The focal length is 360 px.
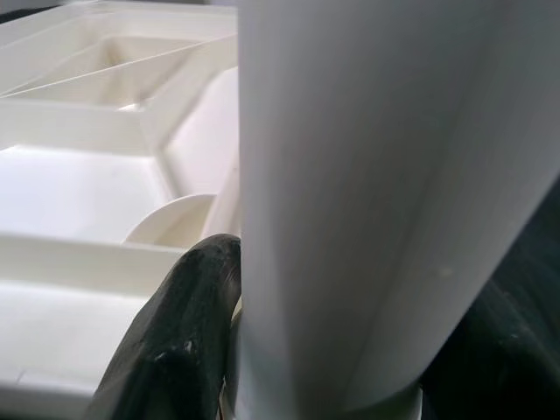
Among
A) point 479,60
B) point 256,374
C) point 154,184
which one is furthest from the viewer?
point 154,184

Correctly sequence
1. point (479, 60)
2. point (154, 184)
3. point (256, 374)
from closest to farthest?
point (479, 60) < point (256, 374) < point (154, 184)

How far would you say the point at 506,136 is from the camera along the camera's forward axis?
0.05 m

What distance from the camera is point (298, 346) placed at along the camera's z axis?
56 mm

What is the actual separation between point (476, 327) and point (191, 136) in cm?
20.7

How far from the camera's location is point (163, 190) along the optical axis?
0.18 meters

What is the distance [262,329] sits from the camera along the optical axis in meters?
0.06

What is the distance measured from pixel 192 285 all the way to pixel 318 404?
30 millimetres

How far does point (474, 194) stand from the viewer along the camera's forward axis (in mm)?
51

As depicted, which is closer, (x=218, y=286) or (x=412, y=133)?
(x=412, y=133)

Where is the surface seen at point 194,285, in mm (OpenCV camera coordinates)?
(-16, 14, 64)

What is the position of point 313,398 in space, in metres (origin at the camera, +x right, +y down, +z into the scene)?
(0.006, 0.033, 0.060)

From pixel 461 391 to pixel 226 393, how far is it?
4.4 cm

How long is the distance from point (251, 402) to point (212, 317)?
20 millimetres

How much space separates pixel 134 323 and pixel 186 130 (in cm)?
19.2

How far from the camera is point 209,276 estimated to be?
0.218 feet

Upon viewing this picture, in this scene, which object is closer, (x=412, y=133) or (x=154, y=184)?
(x=412, y=133)

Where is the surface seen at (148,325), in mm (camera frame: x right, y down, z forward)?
(-22, 20, 58)

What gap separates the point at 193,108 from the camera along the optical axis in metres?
0.26

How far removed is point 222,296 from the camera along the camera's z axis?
0.215 ft

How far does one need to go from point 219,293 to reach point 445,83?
50 millimetres

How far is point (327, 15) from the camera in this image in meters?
0.04
